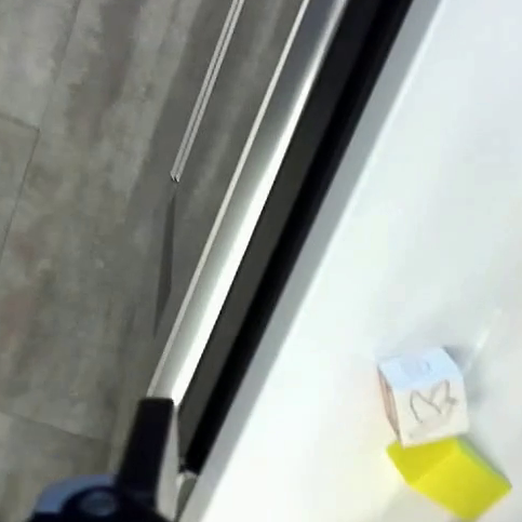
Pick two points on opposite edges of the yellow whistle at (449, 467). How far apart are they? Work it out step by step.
Actual size ≈ 3.2 cm
Opposite edges: (423, 496), (471, 444)
Apparent size = √((471 - 423)² + (496 - 444)²) = 71 px
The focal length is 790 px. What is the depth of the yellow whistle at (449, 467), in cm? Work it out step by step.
Distance = focal length × actual size / apparent size = 790 × 3.2 / 71 = 35.6 cm
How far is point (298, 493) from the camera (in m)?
0.382
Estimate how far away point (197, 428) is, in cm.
43.0
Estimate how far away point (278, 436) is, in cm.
36.9
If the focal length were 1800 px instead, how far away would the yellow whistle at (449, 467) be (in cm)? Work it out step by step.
Distance = focal length × actual size / apparent size = 1800 × 3.2 / 71 = 81.1 cm
